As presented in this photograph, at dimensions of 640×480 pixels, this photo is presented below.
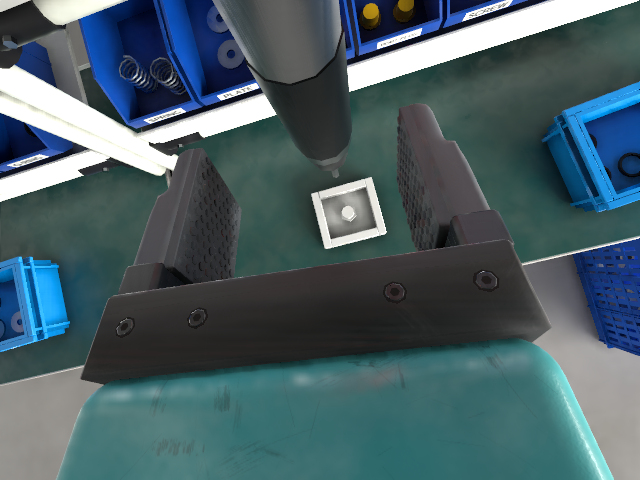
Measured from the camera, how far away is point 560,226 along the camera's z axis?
460 mm

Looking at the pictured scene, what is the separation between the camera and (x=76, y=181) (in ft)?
1.89

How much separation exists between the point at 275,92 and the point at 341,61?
0.02 m

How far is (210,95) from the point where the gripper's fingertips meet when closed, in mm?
330

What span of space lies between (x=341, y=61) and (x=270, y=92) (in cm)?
2.6

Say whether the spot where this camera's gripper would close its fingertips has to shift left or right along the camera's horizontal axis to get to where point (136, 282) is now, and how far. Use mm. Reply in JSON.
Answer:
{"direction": "left", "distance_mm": 45}

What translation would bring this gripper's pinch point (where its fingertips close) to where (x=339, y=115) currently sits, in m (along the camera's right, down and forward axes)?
(0.013, -0.022, 0.003)

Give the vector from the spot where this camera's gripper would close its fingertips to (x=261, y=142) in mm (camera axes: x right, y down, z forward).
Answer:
(-95, -137, 404)

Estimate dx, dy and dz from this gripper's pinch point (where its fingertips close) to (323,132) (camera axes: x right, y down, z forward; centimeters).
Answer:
(0.6, -1.7, 0.9)

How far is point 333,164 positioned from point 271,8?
0.13 meters

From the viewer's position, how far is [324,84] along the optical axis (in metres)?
0.10

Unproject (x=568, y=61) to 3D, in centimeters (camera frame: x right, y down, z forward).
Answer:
(37.8, -27.2, 47.2)

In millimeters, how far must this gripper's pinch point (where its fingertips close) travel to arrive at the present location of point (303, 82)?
36

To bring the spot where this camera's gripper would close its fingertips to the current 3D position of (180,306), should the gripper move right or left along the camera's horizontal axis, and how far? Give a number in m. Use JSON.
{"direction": "left", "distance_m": 0.027}

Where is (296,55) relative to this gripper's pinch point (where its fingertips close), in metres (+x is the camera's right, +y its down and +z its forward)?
(-0.002, -0.020, -0.042)

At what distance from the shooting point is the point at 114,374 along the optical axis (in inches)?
2.56

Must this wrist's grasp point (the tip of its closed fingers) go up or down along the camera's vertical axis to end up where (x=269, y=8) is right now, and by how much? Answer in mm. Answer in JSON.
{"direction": "up", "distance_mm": 21}

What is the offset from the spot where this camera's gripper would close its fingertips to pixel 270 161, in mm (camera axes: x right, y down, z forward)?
(-79, -103, 400)

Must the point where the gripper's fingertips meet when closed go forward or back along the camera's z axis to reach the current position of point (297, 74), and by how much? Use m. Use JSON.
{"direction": "back", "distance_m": 0.034}

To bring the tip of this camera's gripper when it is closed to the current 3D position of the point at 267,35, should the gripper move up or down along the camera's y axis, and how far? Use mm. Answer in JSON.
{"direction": "up", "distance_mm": 20}
